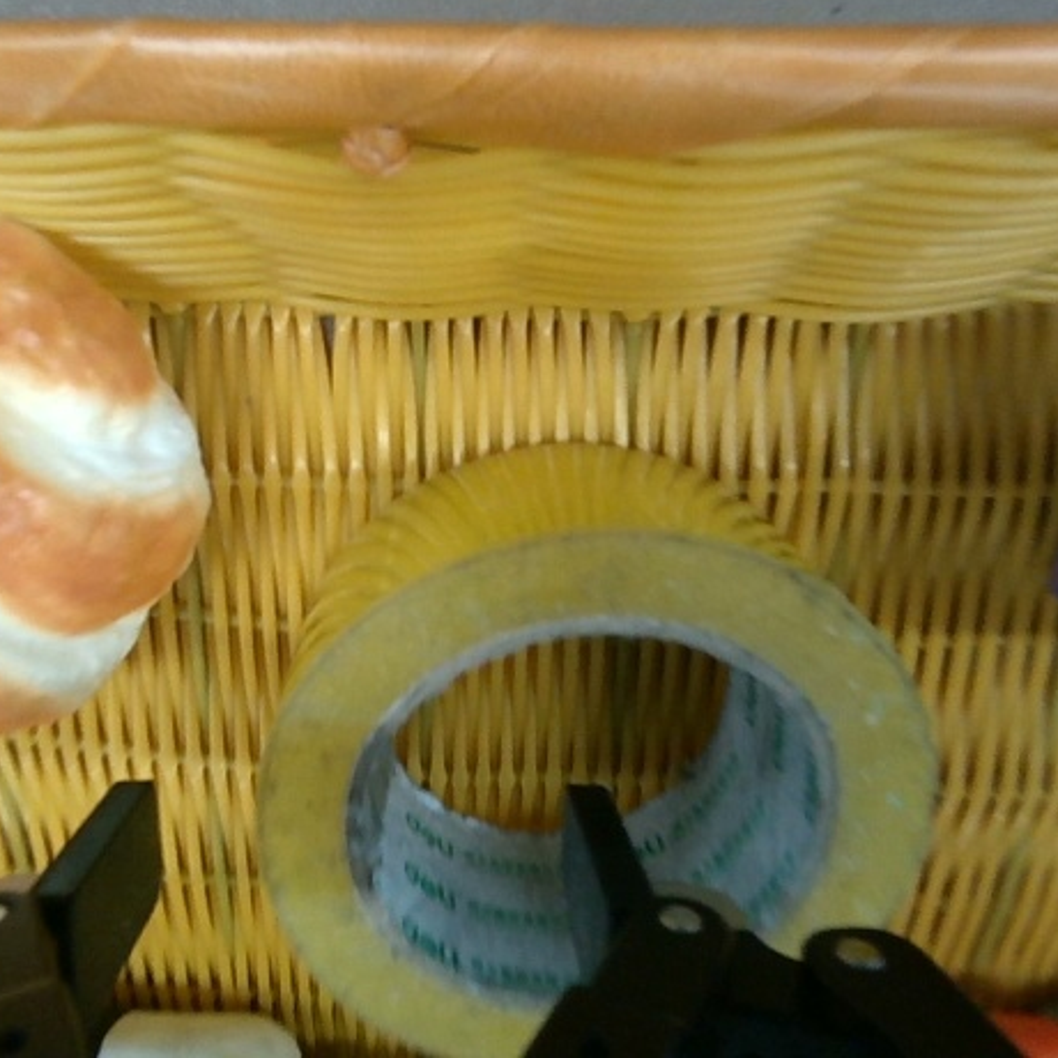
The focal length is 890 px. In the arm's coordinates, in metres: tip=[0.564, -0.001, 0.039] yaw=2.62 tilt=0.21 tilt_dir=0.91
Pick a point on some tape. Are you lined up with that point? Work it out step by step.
Tape: pixel (424, 914)
Where the gripper would land: (358, 852)
Gap right in the image: about 0.011 m
Gap up in the image: about -0.018 m
Image right, in the arm's axes = (cos(yaw), sin(yaw)) = (cos(2.62), sin(2.62)) = (-0.867, 0.498)
Image up, in the arm's axes = (-sin(yaw), cos(yaw)) = (-0.498, -0.867)
Move = gap right * image right + gap up * image up = 0.011 * (-0.867, 0.498) + (-0.018) * (-0.498, -0.867) = (-0.001, 0.021) m
Target = tip + move = (0.564, -0.001) + (-0.001, 0.021) = (0.563, 0.020) m
Length of the move = sqrt((-0.001)^2 + 0.021^2) = 0.021 m
Lined up (within 0.02 m)? 0.021 >= 0.02, so no
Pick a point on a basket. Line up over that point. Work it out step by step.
Basket: pixel (813, 265)
Where the gripper would land: (358, 852)
Gap right in the image: about 0.077 m
Gap up in the image: about 0.102 m
Image right, in the arm's axes = (cos(yaw), sin(yaw)) = (cos(2.62), sin(2.62)) = (-0.867, 0.498)
Image up, in the arm's axes = (-sin(yaw), cos(yaw)) = (-0.498, -0.867)
Move = gap right * image right + gap up * image up = 0.077 * (-0.867, 0.498) + 0.102 * (-0.498, -0.867) = (-0.118, -0.050) m
Target = tip + move = (0.564, -0.001) + (-0.118, -0.050) = (0.446, -0.051) m
Length of the move = sqrt((-0.118)^2 + (-0.050)^2) = 0.128 m
Lined up already (within 0.02 m)? 0.128 >= 0.02, so no
